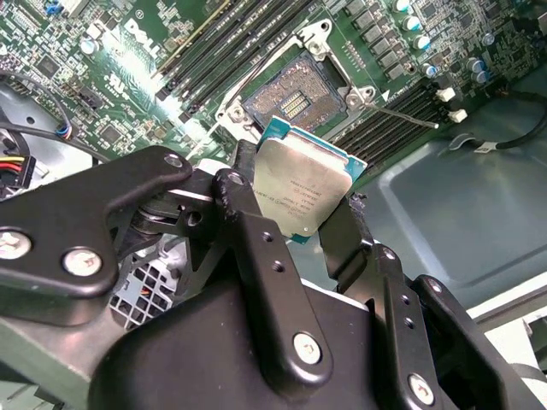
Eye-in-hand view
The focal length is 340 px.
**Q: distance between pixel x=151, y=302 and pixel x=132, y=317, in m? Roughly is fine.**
approx 0.03 meters

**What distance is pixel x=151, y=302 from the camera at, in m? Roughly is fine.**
I'd estimate 0.31 meters.

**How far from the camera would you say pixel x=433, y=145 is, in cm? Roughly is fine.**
Looks like 26 centimeters.

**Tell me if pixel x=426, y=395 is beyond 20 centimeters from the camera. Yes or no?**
no

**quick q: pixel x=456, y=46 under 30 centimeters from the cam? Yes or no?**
yes

